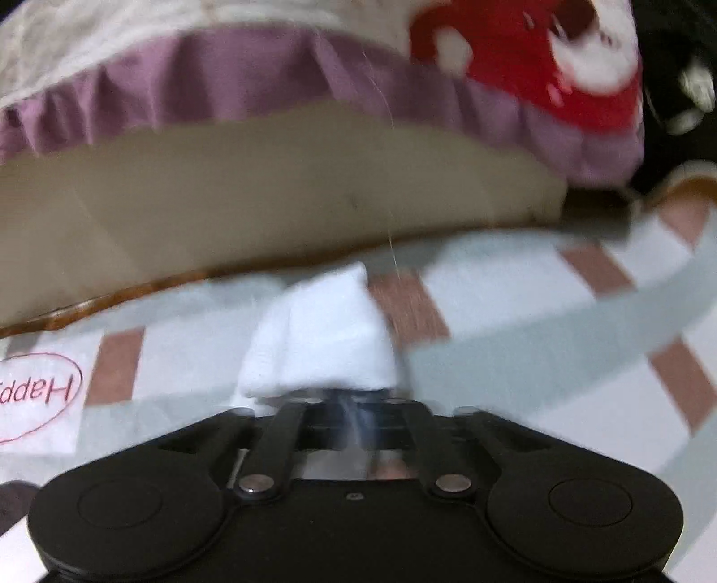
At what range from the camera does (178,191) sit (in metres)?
0.21

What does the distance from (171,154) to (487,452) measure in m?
0.25

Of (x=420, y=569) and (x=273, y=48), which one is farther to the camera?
(x=273, y=48)

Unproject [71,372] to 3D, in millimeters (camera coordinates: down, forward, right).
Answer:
(48, 186, -219)

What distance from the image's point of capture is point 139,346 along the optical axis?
0.660ft

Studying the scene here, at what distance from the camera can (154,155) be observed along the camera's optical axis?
0.619 feet

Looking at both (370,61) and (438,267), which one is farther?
(438,267)

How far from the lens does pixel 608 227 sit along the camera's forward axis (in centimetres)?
27.1

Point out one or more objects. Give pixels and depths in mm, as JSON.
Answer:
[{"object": "purple ruffle", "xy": [278, 85], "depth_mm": 141}]

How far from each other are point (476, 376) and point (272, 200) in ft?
0.62

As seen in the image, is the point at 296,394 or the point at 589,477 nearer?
the point at 589,477

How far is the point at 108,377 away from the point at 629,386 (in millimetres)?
339

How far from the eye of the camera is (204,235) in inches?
9.58

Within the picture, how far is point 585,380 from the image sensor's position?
0.15m

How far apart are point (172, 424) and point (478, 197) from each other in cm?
29.5

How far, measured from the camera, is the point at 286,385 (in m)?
0.12

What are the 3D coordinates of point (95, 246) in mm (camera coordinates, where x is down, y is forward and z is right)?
(-54, 217, -221)

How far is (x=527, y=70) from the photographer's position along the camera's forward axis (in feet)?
0.57
